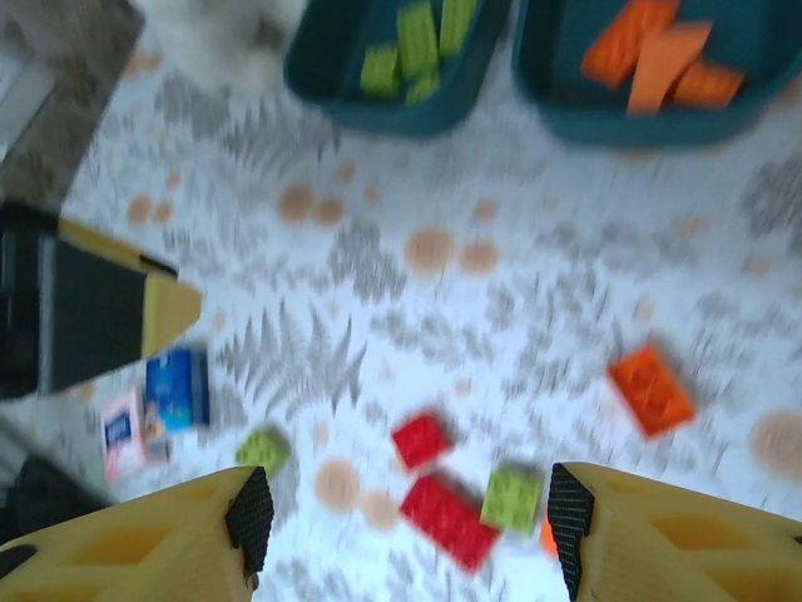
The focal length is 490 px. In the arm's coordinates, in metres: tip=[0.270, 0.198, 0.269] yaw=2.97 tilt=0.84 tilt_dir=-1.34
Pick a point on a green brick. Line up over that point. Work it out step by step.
Green brick: at (514, 492)
Where the gripper would land: (562, 465)
Error right in the image ≈ -0.029 m
Error up in the image ≈ -0.016 m
Image right, in the arm's axes = (cos(yaw), sin(yaw)) = (cos(2.97), sin(2.97)) = (-0.985, 0.171)
Image up, in the arm's axes = (-sin(yaw), cos(yaw)) = (-0.171, -0.985)
Move = error right × image right + error up × image up = -0.029 × (-0.985, 0.171) + (-0.016) × (-0.171, -0.985) = (0.031, 0.011) m
New position = tip + move = (0.270, 0.198) + (0.031, 0.011) = (0.301, 0.209) m
Length of the move = √(0.031² + 0.011²) = 0.033 m
Lined up before moving (within 0.02 m)? 0.033 ≥ 0.02, so no
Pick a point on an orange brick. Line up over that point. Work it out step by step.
Orange brick: at (610, 59)
Where the gripper would land: (562, 465)
Error right in the image ≈ 0.067 m
Error up in the image ≈ 0.274 m
Image right, in the arm's axes = (cos(yaw), sin(yaw)) = (cos(2.97), sin(2.97)) = (-0.985, 0.171)
Image up, in the arm's axes = (-sin(yaw), cos(yaw)) = (-0.171, -0.985)
Move = error right × image right + error up × image up = 0.067 × (-0.985, 0.171) + 0.274 × (-0.171, -0.985) = (-0.113, -0.258) m
New position = tip + move = (0.270, 0.198) + (-0.113, -0.258) = (0.157, -0.060) m
Length of the move = √((-0.113)² + (-0.258)²) = 0.282 m
Lined up before moving (within 0.02 m)? 0.282 ≥ 0.02, so no
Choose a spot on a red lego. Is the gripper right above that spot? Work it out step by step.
Red lego: at (432, 507)
Where the gripper would land: (562, 465)
Error right in the image ≈ -0.083 m
Error up in the image ≈ -0.026 m
Image right, in the arm's axes = (cos(yaw), sin(yaw)) = (cos(2.97), sin(2.97)) = (-0.985, 0.171)
Image up, in the arm's axes = (-sin(yaw), cos(yaw)) = (-0.171, -0.985)
Move = error right × image right + error up × image up = -0.083 × (-0.985, 0.171) + (-0.026) × (-0.171, -0.985) = (0.086, 0.011) m
New position = tip + move = (0.270, 0.198) + (0.086, 0.011) = (0.356, 0.209) m
Length of the move = √(0.086² + 0.011²) = 0.087 m
Lined up (within 0.02 m)? 0.087 ≥ 0.02, so no
